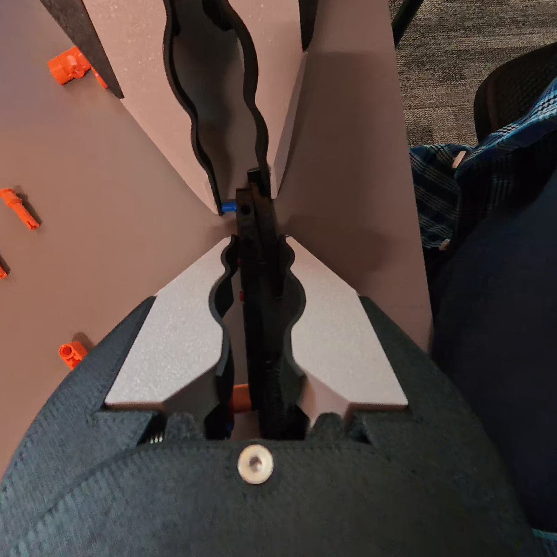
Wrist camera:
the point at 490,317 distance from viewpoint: 5.4 inches
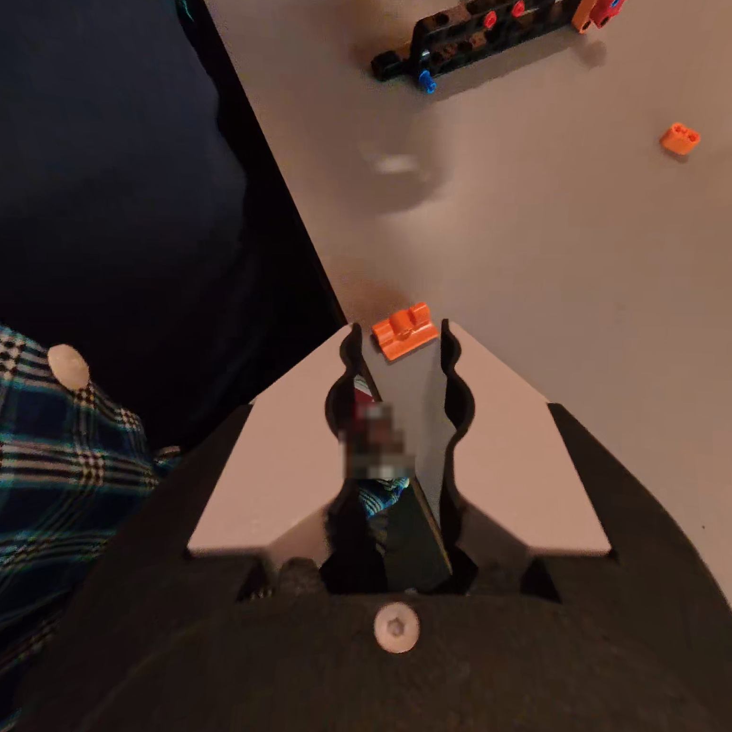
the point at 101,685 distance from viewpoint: 2.0 inches
